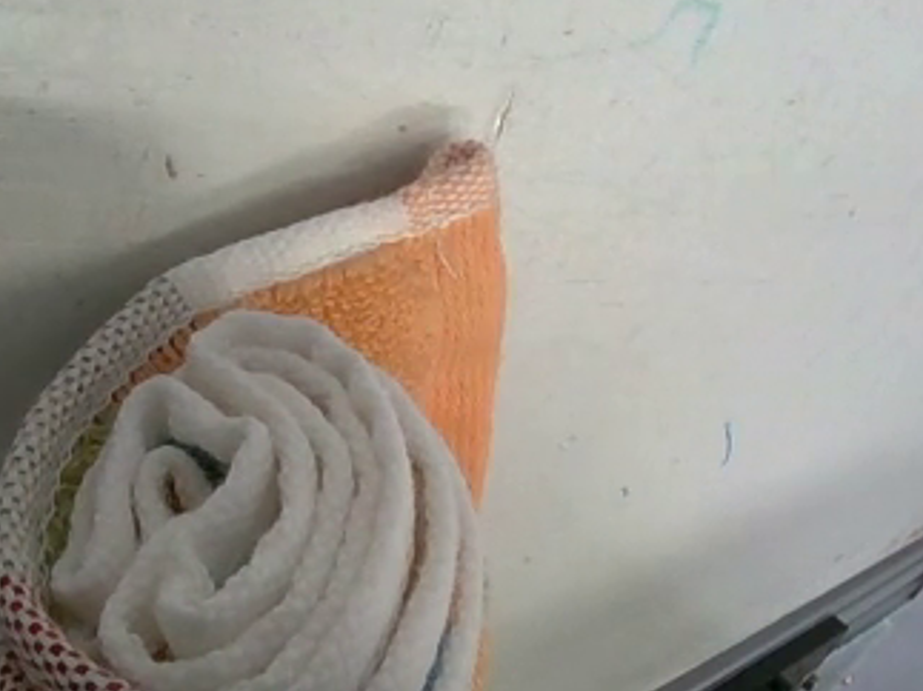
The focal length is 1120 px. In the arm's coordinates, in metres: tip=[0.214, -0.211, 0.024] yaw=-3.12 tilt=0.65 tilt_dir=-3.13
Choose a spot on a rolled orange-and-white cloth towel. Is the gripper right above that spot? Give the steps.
Rolled orange-and-white cloth towel: at (264, 606)
Where the gripper would land: (176, 574)
Error right in the image ≈ -0.015 m (measured parallel to the ground, though from here the point appears right of the landing spot)
Error up in the image ≈ 0.054 m (measured parallel to the ground, though from here the point appears below the landing spot)
Image right, in the arm's axes = (cos(yaw), sin(yaw)) = (cos(-3.12), sin(-3.12)) = (-1.000, -0.022)
Image up, in the arm's axes = (-sin(yaw), cos(yaw)) = (0.022, -1.000)
Move = error right × image right + error up × image up = -0.015 × (-1.000, -0.022) + 0.054 × (0.022, -1.000) = (0.016, -0.054) m
Target = tip + move = (0.214, -0.211) + (0.016, -0.054) = (0.230, -0.265) m
Distance to move = √(0.016² + (-0.054)²) = 0.056 m
Lined up (within 0.02 m)? 0.056 ≥ 0.02, so no
